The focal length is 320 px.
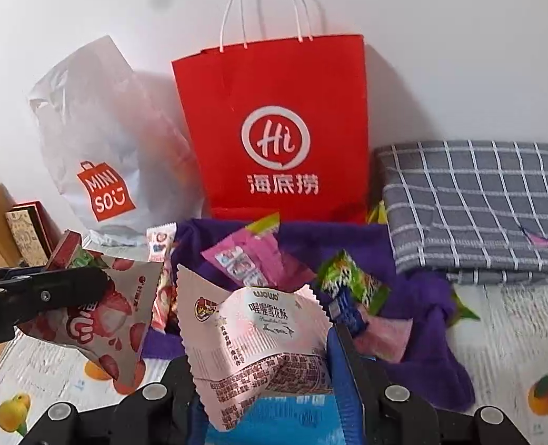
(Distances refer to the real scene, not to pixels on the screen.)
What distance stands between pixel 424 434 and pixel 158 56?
55.4 centimetres

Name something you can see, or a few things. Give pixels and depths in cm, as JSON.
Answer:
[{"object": "pale pink snack packet", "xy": [259, 343], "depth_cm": 9.3}, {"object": "blue box", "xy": [280, 433], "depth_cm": 19.5}]

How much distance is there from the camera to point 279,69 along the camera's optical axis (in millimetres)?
336

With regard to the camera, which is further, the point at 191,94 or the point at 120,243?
the point at 120,243

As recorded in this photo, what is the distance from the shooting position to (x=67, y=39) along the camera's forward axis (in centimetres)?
44.2

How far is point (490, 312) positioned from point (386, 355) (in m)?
0.15

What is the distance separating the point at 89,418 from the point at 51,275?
3.45 inches

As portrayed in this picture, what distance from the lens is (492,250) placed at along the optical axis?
324 mm

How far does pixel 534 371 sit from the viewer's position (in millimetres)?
234

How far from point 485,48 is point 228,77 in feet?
1.22

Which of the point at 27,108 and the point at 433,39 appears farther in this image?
the point at 27,108

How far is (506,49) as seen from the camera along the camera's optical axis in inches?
13.44

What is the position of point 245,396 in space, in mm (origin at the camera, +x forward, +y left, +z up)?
(83, 8, -50)

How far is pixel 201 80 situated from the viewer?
1.177 ft

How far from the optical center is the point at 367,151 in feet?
1.24

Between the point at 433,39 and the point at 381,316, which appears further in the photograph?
the point at 433,39

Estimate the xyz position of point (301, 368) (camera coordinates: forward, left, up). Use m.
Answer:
(0.097, -0.009, -0.047)

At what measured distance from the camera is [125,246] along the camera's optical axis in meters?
0.52
